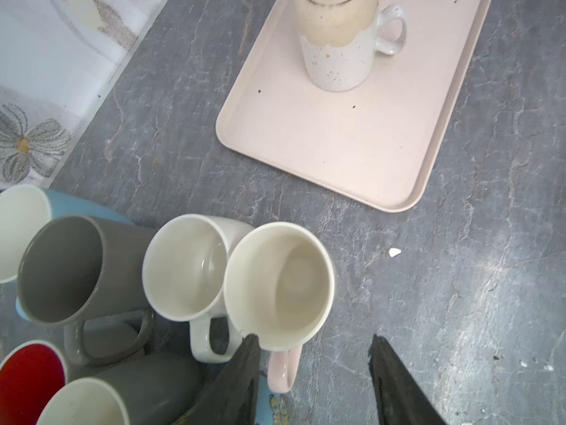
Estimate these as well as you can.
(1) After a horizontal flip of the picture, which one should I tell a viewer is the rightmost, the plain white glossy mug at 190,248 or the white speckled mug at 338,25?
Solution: the plain white glossy mug
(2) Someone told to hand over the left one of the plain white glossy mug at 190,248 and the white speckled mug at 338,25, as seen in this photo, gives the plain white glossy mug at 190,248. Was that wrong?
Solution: no
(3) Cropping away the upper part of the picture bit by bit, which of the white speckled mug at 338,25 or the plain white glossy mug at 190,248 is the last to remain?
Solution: the plain white glossy mug
